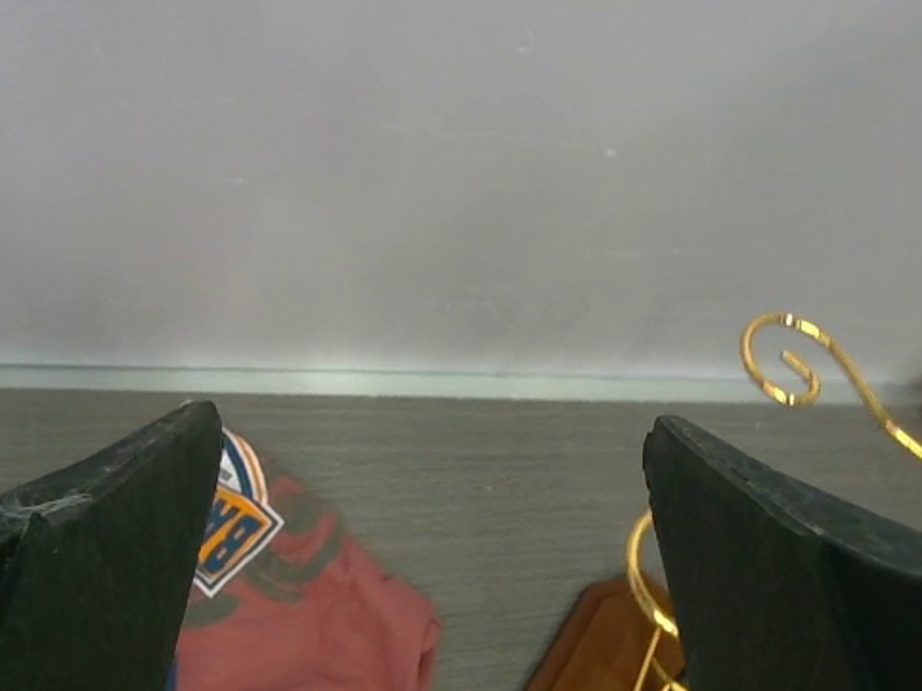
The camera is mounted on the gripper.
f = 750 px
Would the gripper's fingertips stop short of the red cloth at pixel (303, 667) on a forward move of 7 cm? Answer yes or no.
No.
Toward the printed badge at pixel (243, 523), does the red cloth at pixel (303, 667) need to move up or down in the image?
up
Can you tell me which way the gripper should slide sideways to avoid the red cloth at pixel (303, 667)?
right
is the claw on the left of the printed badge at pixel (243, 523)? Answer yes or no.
No.
